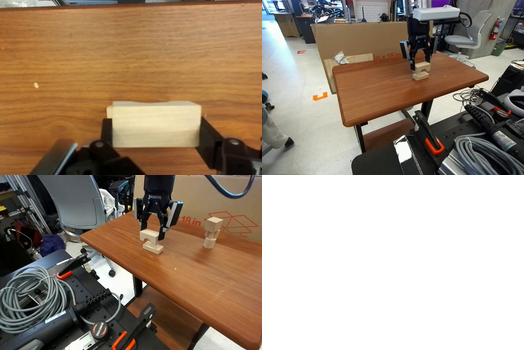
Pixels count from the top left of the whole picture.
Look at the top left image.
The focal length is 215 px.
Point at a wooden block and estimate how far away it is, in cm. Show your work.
Position in the image: (156, 126)
Edge pixels: (112, 124), (200, 124)
Size in the image = 200 - 112 = 88 px
Real size ≈ 6.2 cm
Depth = focal length · real size / size in the image = 215 · 6.2 / 88 = 15.1 cm
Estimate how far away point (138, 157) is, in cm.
21.6
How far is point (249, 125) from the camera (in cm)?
20.5
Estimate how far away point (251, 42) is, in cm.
19.7
